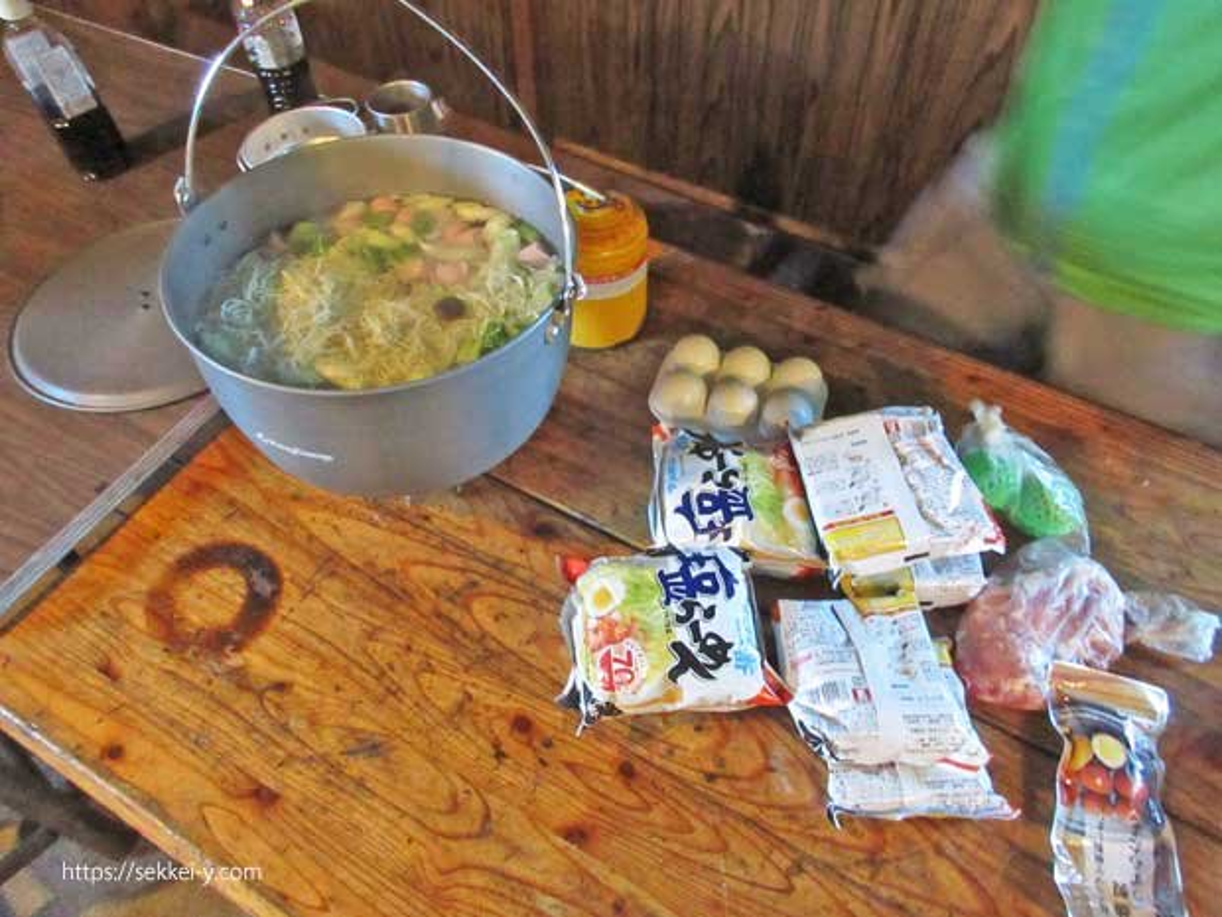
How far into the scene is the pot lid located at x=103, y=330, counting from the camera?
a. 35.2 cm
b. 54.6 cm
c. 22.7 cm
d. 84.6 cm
d.
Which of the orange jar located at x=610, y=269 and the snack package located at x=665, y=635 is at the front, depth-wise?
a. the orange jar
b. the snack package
b.
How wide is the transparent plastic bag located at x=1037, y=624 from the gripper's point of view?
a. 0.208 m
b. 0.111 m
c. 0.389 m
b.
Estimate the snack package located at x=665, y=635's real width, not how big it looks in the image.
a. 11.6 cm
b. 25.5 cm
a.
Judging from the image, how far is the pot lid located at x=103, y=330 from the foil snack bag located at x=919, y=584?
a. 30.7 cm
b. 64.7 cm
b.
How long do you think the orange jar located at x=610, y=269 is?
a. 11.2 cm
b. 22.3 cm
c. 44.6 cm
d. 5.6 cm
a.
